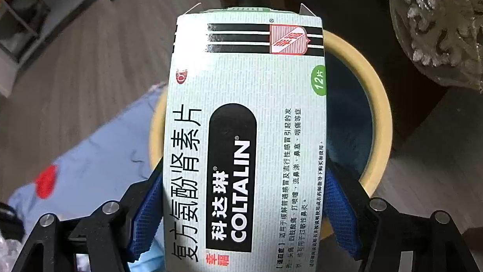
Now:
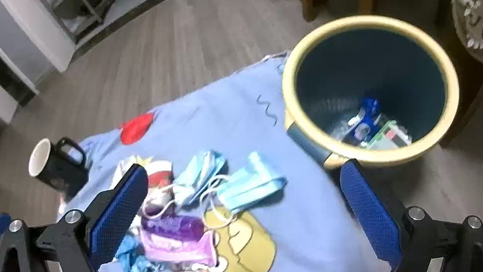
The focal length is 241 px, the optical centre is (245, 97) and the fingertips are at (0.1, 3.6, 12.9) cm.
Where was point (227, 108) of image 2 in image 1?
[110, 163]
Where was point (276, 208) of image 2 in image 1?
out of view
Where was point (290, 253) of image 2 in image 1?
out of view
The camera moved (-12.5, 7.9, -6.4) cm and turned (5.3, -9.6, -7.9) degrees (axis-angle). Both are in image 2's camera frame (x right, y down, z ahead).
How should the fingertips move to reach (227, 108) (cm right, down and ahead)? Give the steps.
In image 1: (110, 163)
Lens distortion: too large to triangulate
Depth by eye ≈ 37.7 cm
Right of the camera = (x - centre x) * depth / focal length = (227 - 245) * 37.7 / 241 = -2.8 cm
Down from the camera = (y - centre y) * depth / focal length = (108 - 97) * 37.7 / 241 = 1.7 cm
From the fingertips = (right, down, depth) - fingertips = (-2.8, 1.7, 37.7) - (0.1, 3.6, 12.9) = (-2.9, -1.9, 24.8) cm
Is that point where the fingertips would close? no
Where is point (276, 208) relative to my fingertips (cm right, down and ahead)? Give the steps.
In image 1: out of view, so can't triangulate
Depth by eye ≈ 25.9 cm
Right of the camera ≈ 3.6 cm
Down from the camera ≈ 12.9 cm
From the fingertips = (right, down, depth) - fingertips = (3.6, 12.9, 25.9) - (0.1, 3.6, 12.9) = (3.5, 9.3, 13.0) cm
Is that point where the fingertips would close? no
